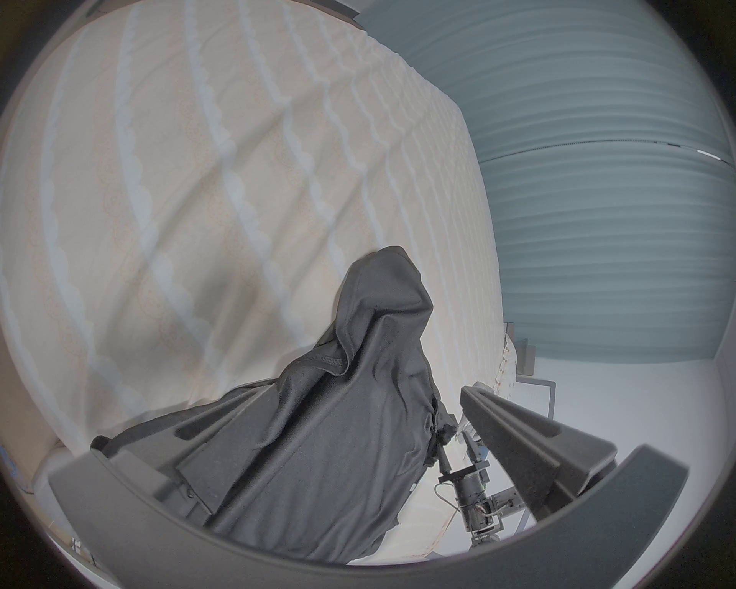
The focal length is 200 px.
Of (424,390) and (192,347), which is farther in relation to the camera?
(424,390)

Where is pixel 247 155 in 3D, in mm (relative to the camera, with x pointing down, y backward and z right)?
(-118, -132, -102)

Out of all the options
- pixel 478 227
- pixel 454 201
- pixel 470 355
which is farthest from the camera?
pixel 478 227

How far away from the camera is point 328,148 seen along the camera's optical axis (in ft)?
0.622

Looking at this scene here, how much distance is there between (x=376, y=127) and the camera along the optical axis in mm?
249

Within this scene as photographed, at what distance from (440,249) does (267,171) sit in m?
0.343

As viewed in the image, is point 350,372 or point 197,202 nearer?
point 197,202

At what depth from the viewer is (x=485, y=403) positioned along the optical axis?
0.069 metres

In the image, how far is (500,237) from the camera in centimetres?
123.8

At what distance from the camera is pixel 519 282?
50.97 inches

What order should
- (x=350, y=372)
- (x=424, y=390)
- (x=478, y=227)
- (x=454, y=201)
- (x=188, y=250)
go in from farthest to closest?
(x=478, y=227)
(x=454, y=201)
(x=424, y=390)
(x=350, y=372)
(x=188, y=250)

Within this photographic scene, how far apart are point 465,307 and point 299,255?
0.484 meters

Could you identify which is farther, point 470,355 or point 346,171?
point 470,355

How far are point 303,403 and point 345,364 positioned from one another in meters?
0.055

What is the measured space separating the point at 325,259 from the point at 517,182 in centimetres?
144.2

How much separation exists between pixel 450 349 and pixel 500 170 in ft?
4.171

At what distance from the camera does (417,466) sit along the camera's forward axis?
333mm

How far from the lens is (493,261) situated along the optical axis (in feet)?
2.995

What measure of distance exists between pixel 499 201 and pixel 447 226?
3.578 feet

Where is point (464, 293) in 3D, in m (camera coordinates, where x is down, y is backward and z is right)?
(-0.001, -0.513, 0.265)

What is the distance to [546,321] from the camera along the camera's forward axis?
1307 mm

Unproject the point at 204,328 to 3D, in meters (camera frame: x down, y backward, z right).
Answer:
(0.026, -0.120, -0.121)

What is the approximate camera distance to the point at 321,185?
186 mm
